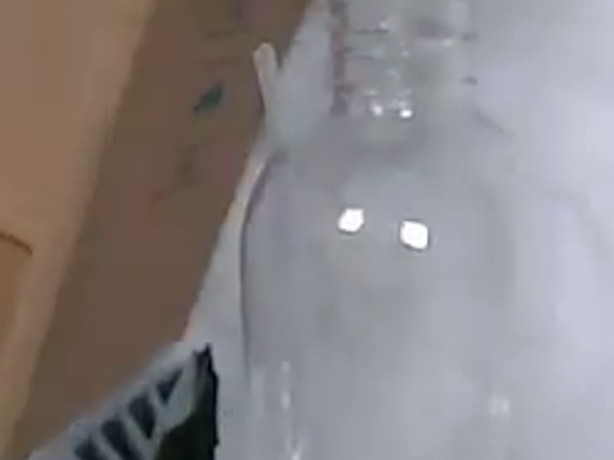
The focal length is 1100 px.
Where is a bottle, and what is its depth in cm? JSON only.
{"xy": [379, 234], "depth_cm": 17.8}
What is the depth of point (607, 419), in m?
0.171
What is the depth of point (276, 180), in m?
0.182
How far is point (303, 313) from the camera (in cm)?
18.5
